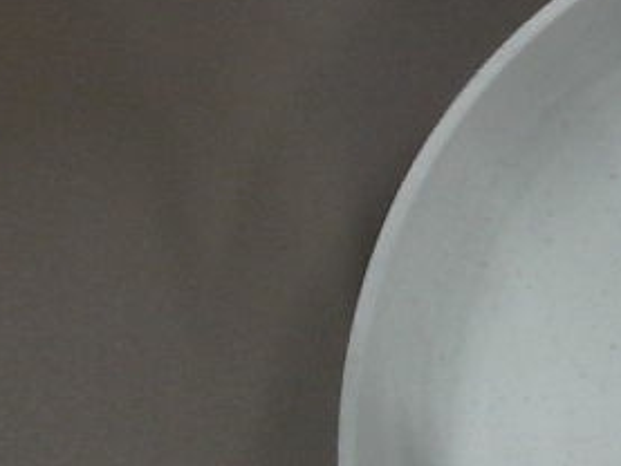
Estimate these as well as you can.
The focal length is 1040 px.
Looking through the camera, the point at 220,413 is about two hundred five millimetres away.
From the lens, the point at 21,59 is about two hundred nine millimetres away.
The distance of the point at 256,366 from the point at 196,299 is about seventeen millimetres.
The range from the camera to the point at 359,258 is two hundred five millimetres.
